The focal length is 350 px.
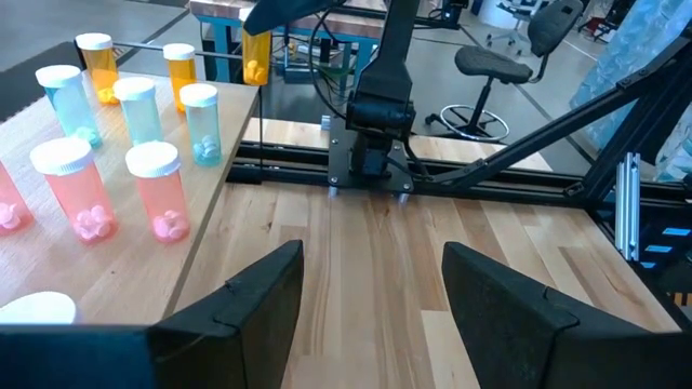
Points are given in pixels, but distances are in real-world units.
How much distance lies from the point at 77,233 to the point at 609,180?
25.75 inches

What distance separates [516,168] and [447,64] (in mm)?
3301

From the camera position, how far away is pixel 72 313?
0.121 metres

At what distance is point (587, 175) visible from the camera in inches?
21.62

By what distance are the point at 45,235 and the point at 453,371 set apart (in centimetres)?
34.6

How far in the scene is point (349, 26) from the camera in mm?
1362

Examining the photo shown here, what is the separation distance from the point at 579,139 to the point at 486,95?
1050 millimetres

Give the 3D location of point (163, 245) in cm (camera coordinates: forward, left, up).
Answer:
(22.4, 11.8, -3.1)

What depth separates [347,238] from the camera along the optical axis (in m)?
0.456

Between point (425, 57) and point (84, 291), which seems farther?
point (425, 57)

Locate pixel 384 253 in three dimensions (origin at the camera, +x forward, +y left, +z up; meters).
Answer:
(0.444, -0.046, -0.071)

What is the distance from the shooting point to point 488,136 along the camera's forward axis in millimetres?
2404

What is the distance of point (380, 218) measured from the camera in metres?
0.491

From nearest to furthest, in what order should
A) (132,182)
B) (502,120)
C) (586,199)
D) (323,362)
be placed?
(132,182) < (323,362) < (586,199) < (502,120)

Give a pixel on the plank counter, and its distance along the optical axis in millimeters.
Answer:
[389, 259], 436 millimeters

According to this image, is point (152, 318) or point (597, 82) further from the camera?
point (597, 82)

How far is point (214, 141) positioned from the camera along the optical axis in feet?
0.945

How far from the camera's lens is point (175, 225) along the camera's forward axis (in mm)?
225
